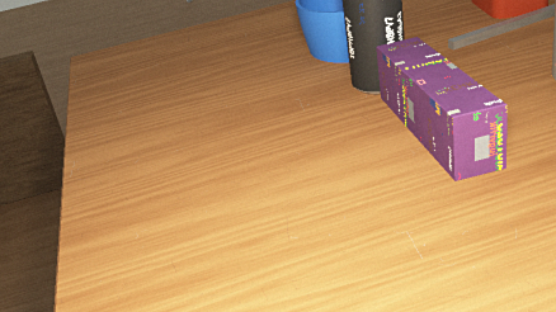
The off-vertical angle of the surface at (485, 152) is 0°.
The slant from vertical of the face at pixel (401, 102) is 0°.
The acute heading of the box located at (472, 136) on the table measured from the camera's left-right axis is 78°.
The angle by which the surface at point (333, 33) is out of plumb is 8°.
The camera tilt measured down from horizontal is 32°.
